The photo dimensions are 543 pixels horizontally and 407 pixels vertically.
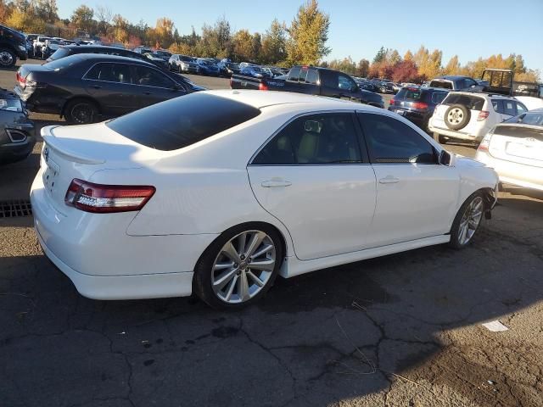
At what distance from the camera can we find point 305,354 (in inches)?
120

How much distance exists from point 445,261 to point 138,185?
3358mm

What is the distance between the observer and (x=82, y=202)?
9.20ft

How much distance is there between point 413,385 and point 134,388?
1.64 m

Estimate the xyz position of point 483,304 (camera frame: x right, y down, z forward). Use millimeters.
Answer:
(1801, 862, 3992)

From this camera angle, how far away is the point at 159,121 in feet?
12.1

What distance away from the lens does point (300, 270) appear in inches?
143

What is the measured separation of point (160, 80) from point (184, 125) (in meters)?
7.23

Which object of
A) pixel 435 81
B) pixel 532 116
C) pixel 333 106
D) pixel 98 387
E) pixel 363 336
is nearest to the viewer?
pixel 98 387

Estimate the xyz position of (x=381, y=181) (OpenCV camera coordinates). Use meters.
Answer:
(0.92, -0.19, 3.93)

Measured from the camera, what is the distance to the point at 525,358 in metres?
3.29

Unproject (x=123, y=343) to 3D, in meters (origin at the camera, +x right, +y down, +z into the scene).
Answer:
(-0.93, 0.88, 2.94)

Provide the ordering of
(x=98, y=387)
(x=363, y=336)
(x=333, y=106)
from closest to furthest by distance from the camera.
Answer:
(x=98, y=387) → (x=363, y=336) → (x=333, y=106)

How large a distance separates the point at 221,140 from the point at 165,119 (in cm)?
73

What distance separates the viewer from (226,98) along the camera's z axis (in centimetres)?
391

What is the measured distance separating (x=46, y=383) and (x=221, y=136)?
184 cm

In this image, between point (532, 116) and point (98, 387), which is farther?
point (532, 116)

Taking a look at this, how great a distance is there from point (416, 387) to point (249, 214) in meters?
1.50

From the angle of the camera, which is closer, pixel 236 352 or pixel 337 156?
pixel 236 352

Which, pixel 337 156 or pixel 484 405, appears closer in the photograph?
pixel 484 405

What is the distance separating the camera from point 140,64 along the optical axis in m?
9.99

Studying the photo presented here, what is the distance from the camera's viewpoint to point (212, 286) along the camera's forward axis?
128 inches

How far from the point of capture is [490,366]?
3125 mm
